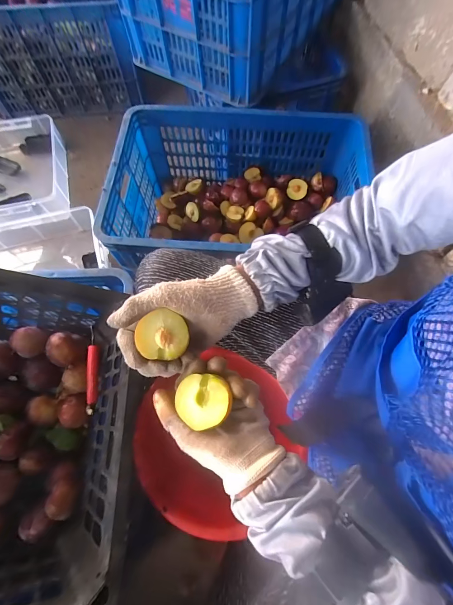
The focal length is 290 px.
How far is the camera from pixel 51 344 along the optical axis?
0.488 meters

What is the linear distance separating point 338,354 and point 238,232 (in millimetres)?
468

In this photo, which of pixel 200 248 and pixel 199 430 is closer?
pixel 199 430

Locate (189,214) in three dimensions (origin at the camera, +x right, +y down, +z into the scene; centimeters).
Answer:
(-9.7, -23.6, 78.9)

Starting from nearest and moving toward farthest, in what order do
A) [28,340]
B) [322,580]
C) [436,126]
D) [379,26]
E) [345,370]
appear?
[322,580] → [345,370] → [28,340] → [436,126] → [379,26]

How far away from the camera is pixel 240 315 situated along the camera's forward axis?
0.980 ft

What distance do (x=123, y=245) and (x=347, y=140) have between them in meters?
0.576

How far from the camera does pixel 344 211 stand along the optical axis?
30.2 cm

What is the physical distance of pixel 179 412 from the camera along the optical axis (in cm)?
25.8

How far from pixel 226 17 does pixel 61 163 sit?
663 mm

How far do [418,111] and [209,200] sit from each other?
52.3 centimetres

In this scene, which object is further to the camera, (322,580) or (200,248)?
(200,248)

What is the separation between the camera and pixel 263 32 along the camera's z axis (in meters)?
0.588

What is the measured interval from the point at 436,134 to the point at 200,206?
1.791 feet

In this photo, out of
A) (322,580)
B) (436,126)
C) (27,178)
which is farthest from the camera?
(27,178)

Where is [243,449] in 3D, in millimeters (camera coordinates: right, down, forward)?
(15, 125, 248)

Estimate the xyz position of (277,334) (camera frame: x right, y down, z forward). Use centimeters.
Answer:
(7.0, 4.3, 38.9)

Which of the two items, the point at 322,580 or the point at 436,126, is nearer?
the point at 322,580

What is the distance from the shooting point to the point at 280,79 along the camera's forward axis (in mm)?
694

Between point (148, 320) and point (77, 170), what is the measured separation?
3.187 ft

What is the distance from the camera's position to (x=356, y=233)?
0.963 feet

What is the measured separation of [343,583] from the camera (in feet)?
0.661

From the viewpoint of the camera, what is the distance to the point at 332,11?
75.5 cm
